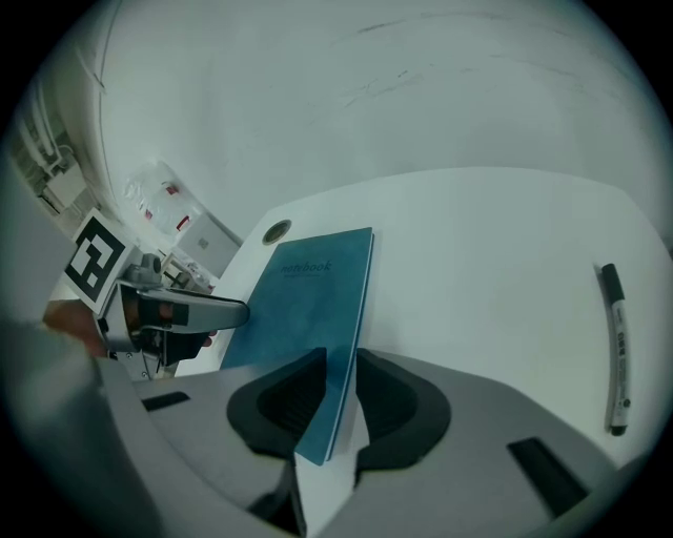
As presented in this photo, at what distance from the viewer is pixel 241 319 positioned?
152 mm

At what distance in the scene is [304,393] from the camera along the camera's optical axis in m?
0.08

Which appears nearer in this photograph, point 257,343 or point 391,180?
point 257,343

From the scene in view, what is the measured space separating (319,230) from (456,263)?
0.18 metres

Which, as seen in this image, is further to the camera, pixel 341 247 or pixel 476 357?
pixel 341 247

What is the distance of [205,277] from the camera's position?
1004 mm

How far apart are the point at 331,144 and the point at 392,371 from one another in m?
0.53

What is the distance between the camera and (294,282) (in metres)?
0.17

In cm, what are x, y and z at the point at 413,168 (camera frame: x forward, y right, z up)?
(37.6, 21.1, 28.6)

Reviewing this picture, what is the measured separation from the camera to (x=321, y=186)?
1.689ft

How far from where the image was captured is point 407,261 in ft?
0.47

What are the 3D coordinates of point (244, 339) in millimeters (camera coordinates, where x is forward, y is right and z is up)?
(150, -102, -75)

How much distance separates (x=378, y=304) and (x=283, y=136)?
562mm

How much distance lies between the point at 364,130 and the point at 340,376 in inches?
20.08

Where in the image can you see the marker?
[623,353]

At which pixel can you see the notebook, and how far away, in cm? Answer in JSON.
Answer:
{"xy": [306, 290], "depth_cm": 15.7}

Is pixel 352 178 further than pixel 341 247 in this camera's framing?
Yes

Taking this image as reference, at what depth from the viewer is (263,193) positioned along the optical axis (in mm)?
611

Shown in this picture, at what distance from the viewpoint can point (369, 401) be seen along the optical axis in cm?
8.1
